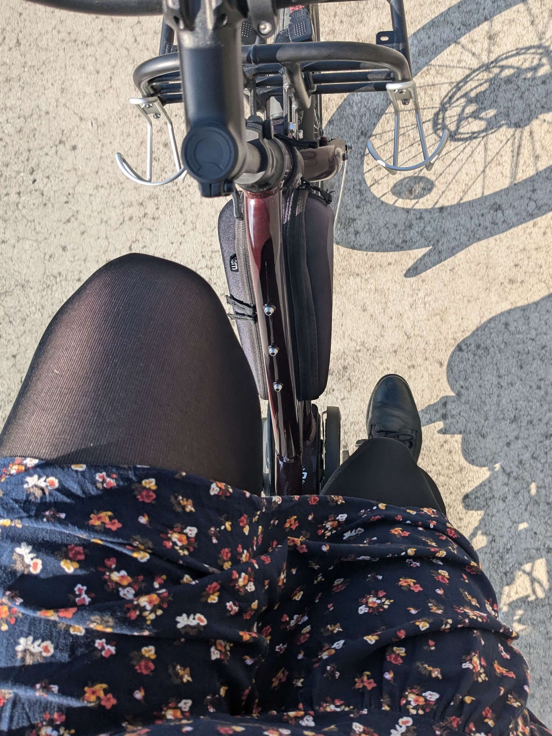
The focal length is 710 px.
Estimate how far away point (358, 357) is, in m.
1.351
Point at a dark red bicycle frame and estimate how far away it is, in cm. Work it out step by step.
Pixel: (279, 319)
Edge pixels: (282, 493), (305, 151)
Span in pixels = √((305 − 282)² + (493 − 151)²) = 343 px
Actual span ≈ 44.2 cm
Depth = focal length × actual span ÷ span in pixels = 710 × 44.2 ÷ 343 = 91.5 cm
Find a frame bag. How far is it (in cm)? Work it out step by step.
Pixel: (299, 282)
Edge pixels: (283, 193), (299, 399)
Span in pixels = √((299 − 283)² + (399 − 193)²) = 207 px
Actual span ≈ 28.9 cm
Depth = focal length × actual span ÷ span in pixels = 710 × 28.9 ÷ 207 = 99.1 cm
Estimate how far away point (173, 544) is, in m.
0.716
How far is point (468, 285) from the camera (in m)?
1.320
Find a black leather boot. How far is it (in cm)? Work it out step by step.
Pixel: (394, 413)
Edge pixels: (380, 378), (416, 461)
Span in pixels = √((416 − 380)² + (461 − 378)²) = 90 px
Actual span ≈ 16.1 cm
Depth = focal length × actual span ÷ span in pixels = 710 × 16.1 ÷ 90 = 127.0 cm
